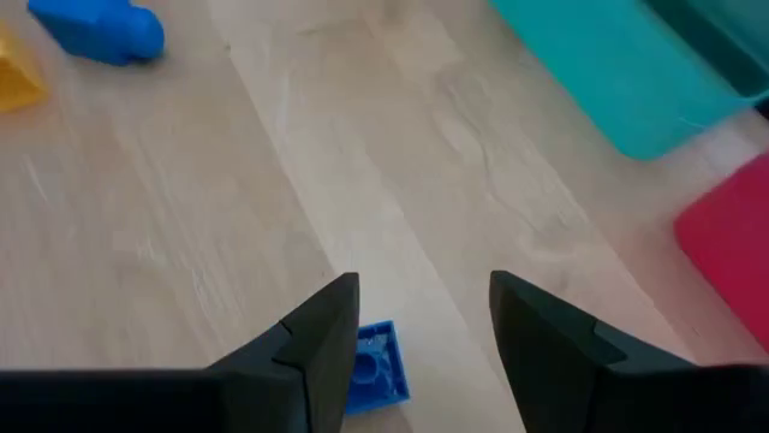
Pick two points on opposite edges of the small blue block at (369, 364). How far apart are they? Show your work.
Real size ≈ 3.1 cm
Endpoints: (362, 327), (378, 408)
Size in pixels = √((378 - 362)² + (408 - 327)²) = 83 px
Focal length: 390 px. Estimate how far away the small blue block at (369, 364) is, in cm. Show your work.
Depth = focal length × real size / size in pixels = 390 × 3.1 / 83 = 14.6 cm
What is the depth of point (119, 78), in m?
0.23
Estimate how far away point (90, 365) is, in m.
0.17
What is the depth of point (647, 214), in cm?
22.3
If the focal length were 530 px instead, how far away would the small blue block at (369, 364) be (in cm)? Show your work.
Depth = focal length × real size / size in pixels = 530 × 3.1 / 83 = 19.8 cm
